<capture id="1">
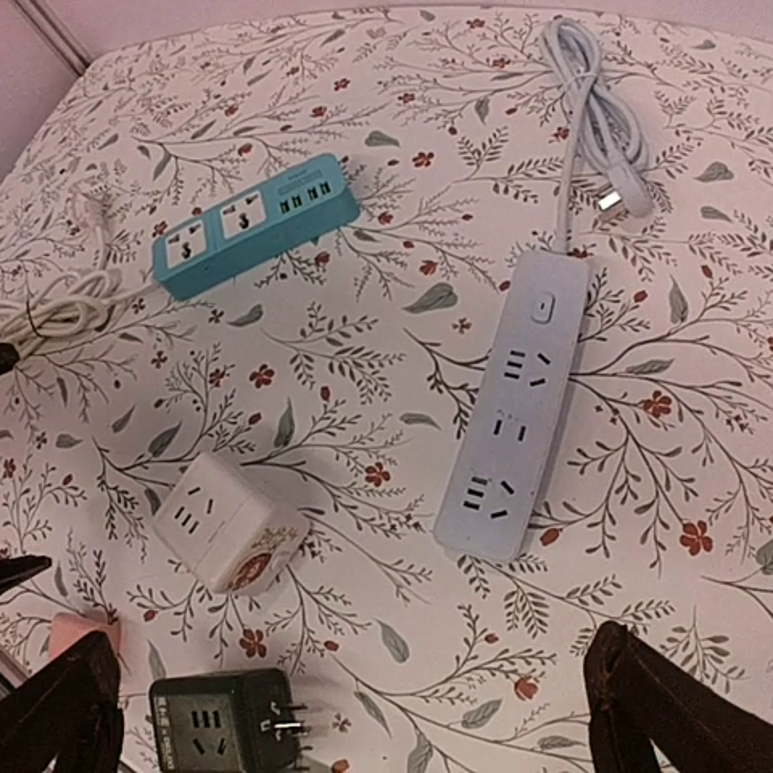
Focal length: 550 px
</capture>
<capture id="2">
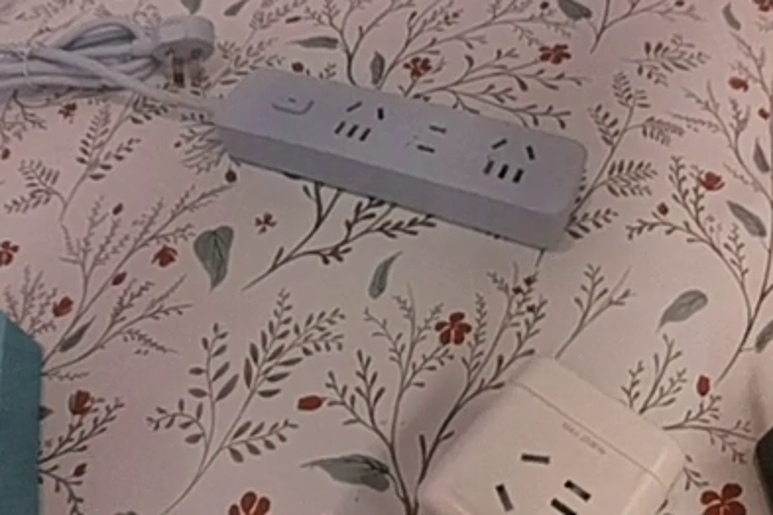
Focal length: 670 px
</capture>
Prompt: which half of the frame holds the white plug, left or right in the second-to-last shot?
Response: Left.

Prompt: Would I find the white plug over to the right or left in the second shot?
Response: Right.

